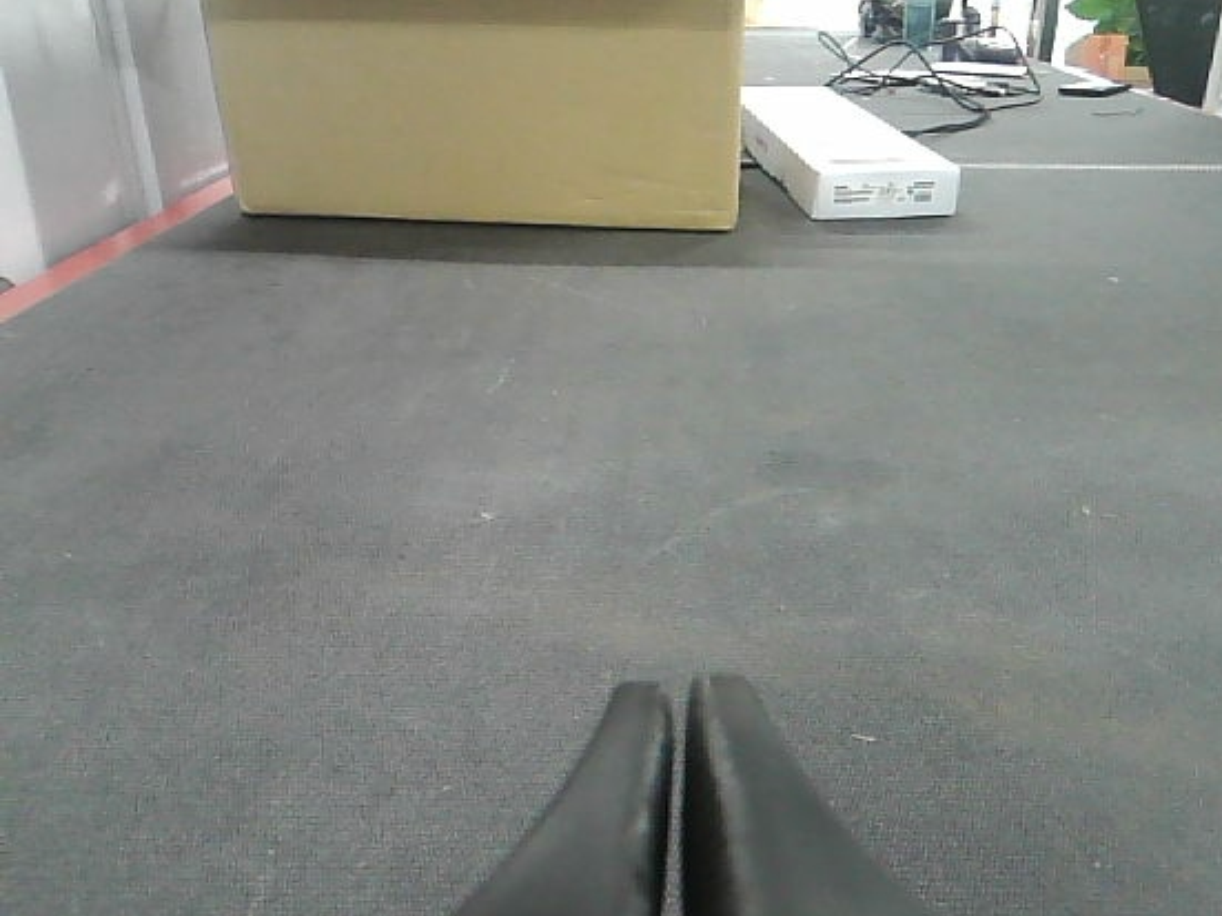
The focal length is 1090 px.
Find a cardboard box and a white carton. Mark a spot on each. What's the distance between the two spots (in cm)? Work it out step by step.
Cardboard box: pixel (477, 105), depth ≈ 94.7 cm
White carton: pixel (850, 163), depth ≈ 105.1 cm
Gap across the image ≈ 33.7 cm
Depth gap = 105.1 - 94.7 = 10.4 cm
Distance = √(gap across the image² + depth gap²) = √(33.7² + 10.4²) = 35.3 cm
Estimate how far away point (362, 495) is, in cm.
52.3
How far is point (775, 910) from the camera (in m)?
0.074
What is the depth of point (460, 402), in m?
0.628
